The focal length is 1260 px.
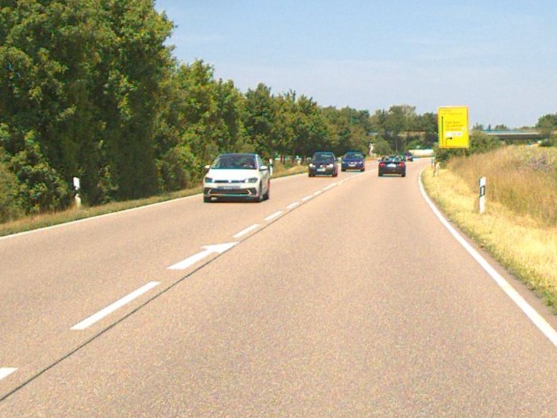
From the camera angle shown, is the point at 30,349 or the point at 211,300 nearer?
the point at 30,349

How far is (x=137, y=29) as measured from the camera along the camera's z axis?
38.7 meters

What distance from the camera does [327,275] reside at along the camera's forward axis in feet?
51.9

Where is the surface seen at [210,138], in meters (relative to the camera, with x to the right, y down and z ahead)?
(-3.30, -3.29, 61.97)

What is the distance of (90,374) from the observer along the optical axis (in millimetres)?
8929

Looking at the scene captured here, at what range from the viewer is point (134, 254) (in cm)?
1916

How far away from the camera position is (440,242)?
858 inches

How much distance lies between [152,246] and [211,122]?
165 feet

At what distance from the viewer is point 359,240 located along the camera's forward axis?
73.0 feet

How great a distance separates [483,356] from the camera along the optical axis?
9524mm

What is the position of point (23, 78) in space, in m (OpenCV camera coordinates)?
(-6.38, -3.14, 32.29)

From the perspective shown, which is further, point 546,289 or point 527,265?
point 527,265

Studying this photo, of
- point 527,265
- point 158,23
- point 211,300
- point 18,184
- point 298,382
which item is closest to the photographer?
point 298,382

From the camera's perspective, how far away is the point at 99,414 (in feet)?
24.8

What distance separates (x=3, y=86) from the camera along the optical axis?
32.2 metres

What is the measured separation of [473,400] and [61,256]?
38.0ft

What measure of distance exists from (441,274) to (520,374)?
7147 millimetres

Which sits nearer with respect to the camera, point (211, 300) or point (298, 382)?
point (298, 382)

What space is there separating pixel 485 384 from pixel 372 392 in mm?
841

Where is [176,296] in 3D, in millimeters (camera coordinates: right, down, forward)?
(-1057, 879, 13469)

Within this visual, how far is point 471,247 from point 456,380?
12.1m

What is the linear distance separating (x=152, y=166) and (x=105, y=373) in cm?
3806

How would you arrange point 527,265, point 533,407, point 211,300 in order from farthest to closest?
point 527,265, point 211,300, point 533,407
